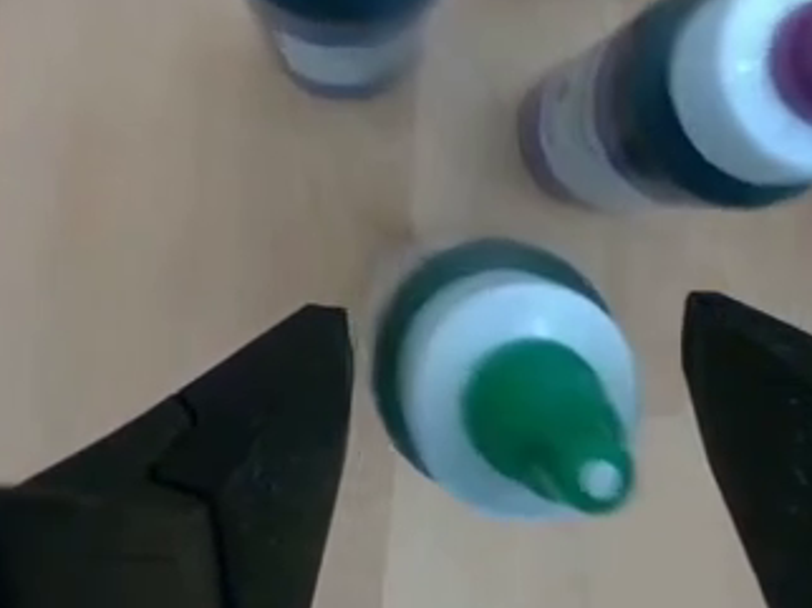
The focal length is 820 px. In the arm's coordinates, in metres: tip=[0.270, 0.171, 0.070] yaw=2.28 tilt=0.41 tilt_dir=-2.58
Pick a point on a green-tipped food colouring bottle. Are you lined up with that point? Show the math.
Green-tipped food colouring bottle: at (510, 387)
Where the gripper would land: (521, 324)
Offset right in the image ≈ -0.005 m
Offset up in the image ≈ -0.002 m
Image right, in the arm's axes = (cos(yaw), sin(yaw)) = (cos(2.28), sin(2.28)) = (-0.651, 0.759)
Image up, in the arm's axes = (-sin(yaw), cos(yaw)) = (-0.759, -0.651)
Move = offset right × image right + offset up × image up = -0.005 × (-0.651, 0.759) + (-0.002) × (-0.759, -0.651) = (0.005, -0.002) m
Target = tip + move = (0.270, 0.171) + (0.005, -0.002) = (0.275, 0.169) m
Length of the move = √(0.005² + (-0.002)²) = 0.005 m
Lined up (within 0.02 m)? 0.005 < 0.02, so yes
